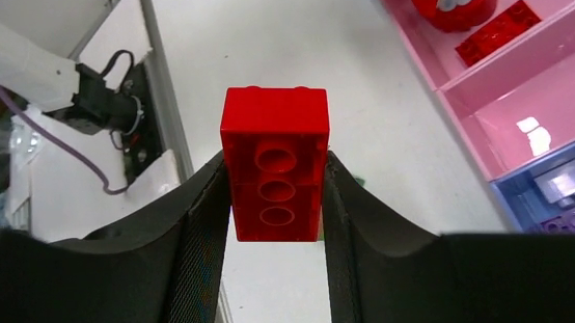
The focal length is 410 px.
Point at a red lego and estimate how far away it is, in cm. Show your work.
Position in the image: (275, 129)
Opposite edges: (227, 163), (325, 164)
Size in the image = √((325 − 227)² + (164 − 163)²) = 98 px
Real size ≈ 3.0 cm
Depth = focal length × real size / size in the image = 410 × 3.0 / 98 = 12.6 cm
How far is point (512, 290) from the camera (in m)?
0.032
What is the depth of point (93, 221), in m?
0.709
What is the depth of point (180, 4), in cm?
69.6
